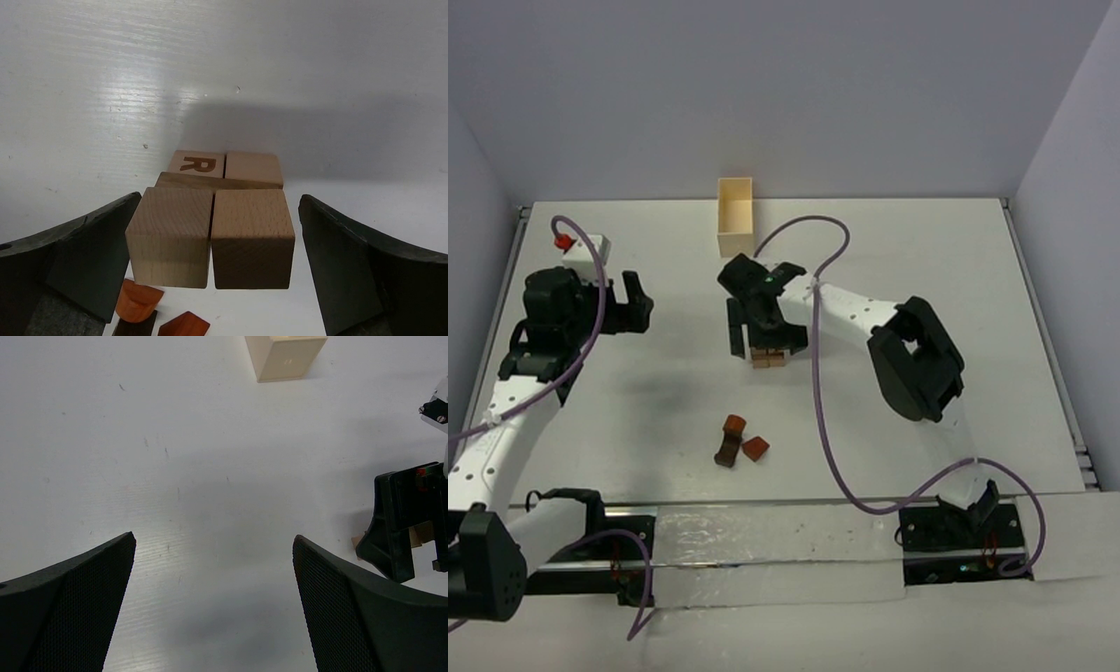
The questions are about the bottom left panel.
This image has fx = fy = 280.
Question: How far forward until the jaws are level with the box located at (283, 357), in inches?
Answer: 11.7in

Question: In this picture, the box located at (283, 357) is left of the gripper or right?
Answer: right

